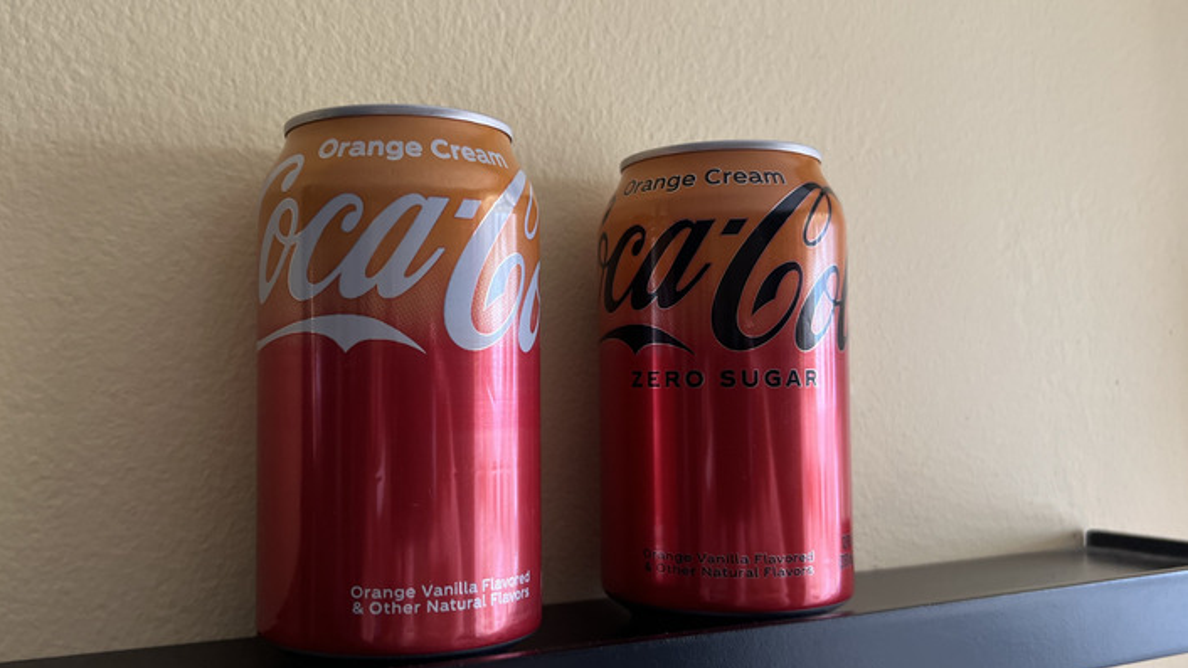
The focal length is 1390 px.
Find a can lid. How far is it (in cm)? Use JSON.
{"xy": [397, 111], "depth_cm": 32.6}
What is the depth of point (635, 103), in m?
0.410
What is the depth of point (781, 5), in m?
0.437
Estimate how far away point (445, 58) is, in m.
0.380
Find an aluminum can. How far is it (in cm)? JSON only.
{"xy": [394, 384], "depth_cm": 31.5}
